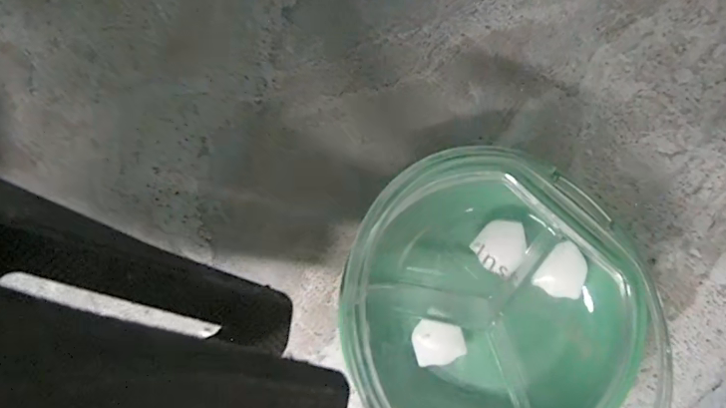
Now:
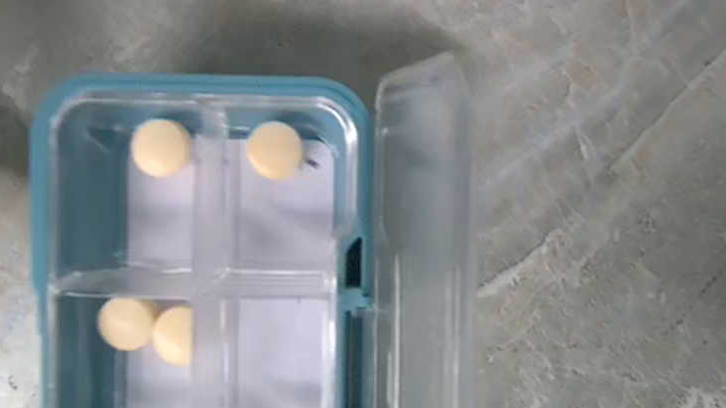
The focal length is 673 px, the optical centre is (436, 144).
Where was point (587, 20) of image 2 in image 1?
out of view
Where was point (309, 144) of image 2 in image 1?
out of view
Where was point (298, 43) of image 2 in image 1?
out of view
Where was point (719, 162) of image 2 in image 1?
out of view
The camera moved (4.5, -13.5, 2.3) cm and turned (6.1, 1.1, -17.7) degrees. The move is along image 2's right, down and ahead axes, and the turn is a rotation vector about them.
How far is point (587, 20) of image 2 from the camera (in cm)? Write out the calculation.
In image 1: out of view, so can't triangulate
Depth by eye ~ 15.9 cm
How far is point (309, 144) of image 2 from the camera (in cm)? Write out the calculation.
In image 1: out of view, so can't triangulate
Depth by eye ~ 15.3 cm
